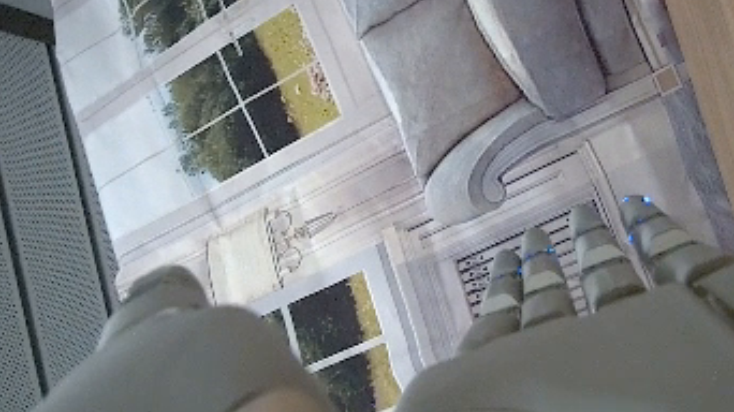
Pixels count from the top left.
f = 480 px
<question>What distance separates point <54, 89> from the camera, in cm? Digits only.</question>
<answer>171</answer>
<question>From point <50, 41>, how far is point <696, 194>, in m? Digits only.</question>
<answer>1.93</answer>
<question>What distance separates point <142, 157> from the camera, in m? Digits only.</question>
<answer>0.79</answer>
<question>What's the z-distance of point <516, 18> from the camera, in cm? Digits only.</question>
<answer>55</answer>
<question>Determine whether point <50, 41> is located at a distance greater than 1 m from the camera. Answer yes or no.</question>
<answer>Yes</answer>
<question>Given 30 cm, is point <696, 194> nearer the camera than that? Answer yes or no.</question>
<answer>No</answer>
